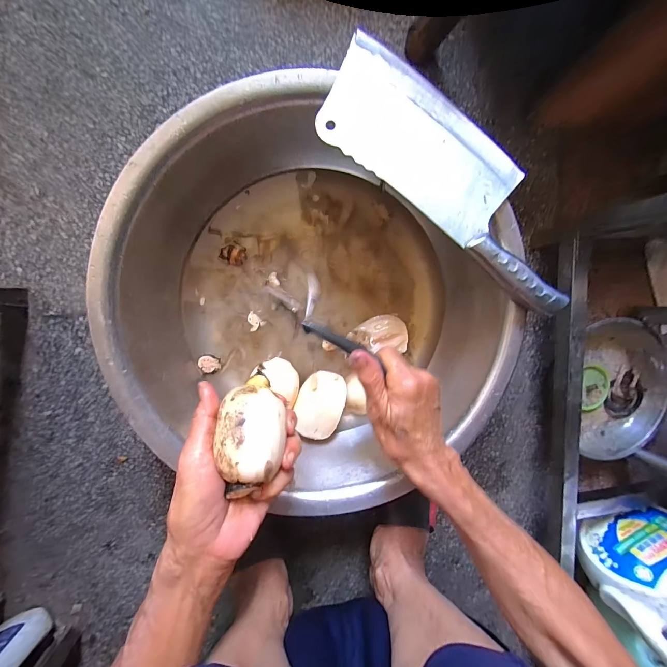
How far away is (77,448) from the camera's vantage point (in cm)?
40.6

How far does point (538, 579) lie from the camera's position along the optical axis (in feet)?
0.797

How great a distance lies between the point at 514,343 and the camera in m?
0.336

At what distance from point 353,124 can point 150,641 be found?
17.60 inches

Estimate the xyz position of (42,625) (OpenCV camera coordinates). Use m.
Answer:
(-0.387, 0.389, 0.403)

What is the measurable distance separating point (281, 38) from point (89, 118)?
260 millimetres

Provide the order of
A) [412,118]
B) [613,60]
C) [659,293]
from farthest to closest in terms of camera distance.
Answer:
[659,293] → [613,60] → [412,118]

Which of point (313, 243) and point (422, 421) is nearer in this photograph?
point (422, 421)

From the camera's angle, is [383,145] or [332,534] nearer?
[383,145]

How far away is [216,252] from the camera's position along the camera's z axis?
38.0 centimetres

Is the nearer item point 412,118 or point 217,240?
point 412,118

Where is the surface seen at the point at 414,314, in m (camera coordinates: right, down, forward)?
(0.115, -0.028, 0.429)

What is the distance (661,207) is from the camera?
0.967 ft

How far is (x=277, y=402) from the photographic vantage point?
252 millimetres

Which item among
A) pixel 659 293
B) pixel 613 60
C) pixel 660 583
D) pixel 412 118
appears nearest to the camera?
pixel 412 118

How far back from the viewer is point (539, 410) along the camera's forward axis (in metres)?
0.490

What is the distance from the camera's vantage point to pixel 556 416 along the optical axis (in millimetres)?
428

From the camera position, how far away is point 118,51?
1.207 ft

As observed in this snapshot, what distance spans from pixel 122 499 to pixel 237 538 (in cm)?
30.1

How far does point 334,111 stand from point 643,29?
31.9cm

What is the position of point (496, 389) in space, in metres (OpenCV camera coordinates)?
(0.183, 0.063, 0.340)

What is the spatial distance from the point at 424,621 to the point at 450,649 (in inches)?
4.29

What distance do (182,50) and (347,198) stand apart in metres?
0.271
